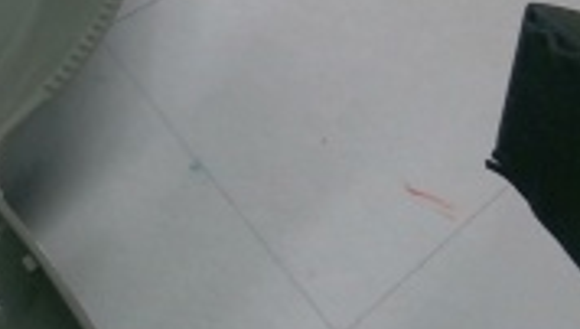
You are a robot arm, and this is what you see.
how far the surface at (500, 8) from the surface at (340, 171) 7.3 centimetres
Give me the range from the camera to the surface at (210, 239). 16.0 centimetres
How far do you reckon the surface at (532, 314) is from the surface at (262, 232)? 6.5 centimetres
